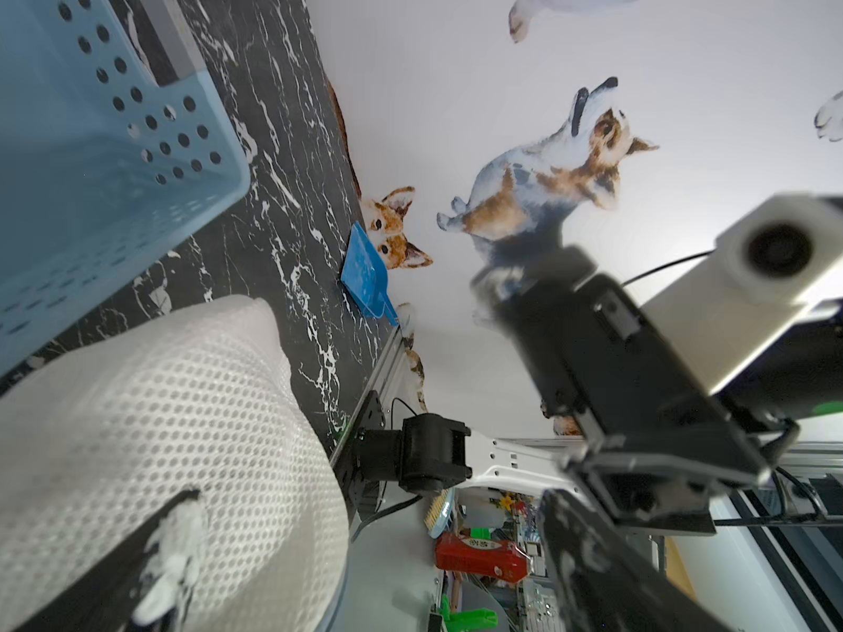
For alignment with the blue basket located at [33, 211], would you move the gripper left or right?
A. right
B. left
B
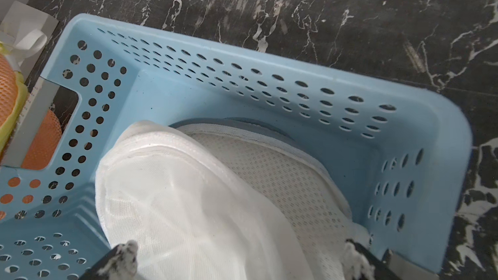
For alignment with the blue basket located at [388, 135], would you move the gripper left or right?
A. left
B. right
B
